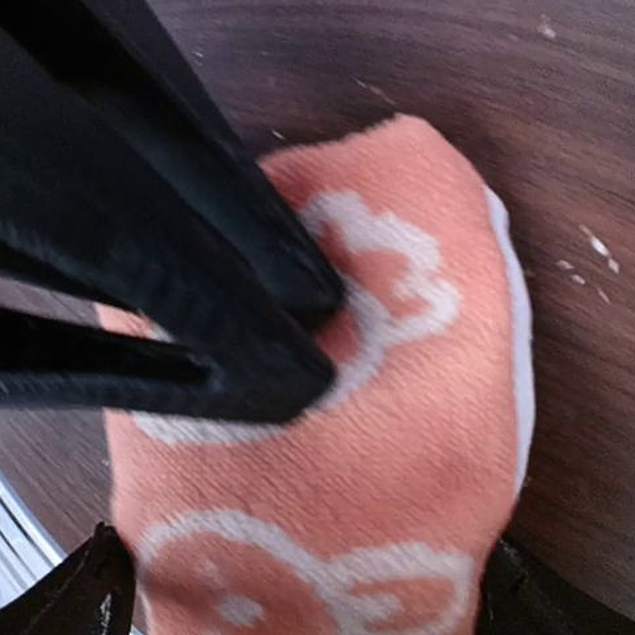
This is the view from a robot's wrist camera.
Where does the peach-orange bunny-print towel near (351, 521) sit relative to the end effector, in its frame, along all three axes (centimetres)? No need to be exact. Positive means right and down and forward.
(1, -3, -2)
